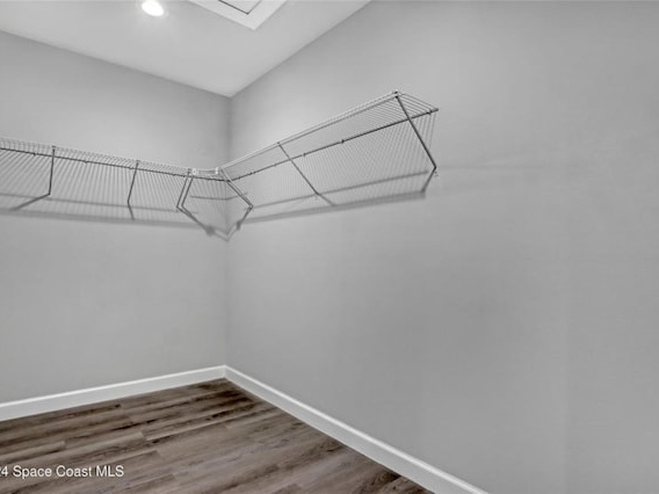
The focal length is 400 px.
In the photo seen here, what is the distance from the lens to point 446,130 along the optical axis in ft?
5.72

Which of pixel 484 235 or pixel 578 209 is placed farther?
pixel 484 235

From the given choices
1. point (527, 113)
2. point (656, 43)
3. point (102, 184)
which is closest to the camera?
point (656, 43)

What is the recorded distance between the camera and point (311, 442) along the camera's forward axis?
7.11ft

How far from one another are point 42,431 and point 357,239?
2079 mm

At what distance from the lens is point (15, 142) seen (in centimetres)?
229

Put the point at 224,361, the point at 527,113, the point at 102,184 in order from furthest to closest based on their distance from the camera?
1. the point at 224,361
2. the point at 102,184
3. the point at 527,113

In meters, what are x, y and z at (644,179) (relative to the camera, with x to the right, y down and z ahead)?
(0.94, -0.20, 1.18)

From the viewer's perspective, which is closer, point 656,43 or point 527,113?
point 656,43

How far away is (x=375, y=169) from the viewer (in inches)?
80.6

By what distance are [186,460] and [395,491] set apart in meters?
1.01

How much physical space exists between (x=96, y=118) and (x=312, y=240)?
1.77 metres

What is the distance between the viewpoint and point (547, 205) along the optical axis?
1.40 meters

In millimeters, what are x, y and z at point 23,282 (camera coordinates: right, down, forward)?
(-1897, 220, 2528)

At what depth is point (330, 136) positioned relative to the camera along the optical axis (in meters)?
2.35

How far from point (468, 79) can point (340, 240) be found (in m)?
1.02

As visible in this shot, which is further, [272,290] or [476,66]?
[272,290]

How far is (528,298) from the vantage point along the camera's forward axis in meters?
1.44

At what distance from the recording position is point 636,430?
1184 millimetres

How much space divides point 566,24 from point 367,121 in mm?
969

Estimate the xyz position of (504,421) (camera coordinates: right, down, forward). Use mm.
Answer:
(660, 660, 1500)

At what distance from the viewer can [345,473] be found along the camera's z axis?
1858mm

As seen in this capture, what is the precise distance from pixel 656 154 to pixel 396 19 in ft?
4.37
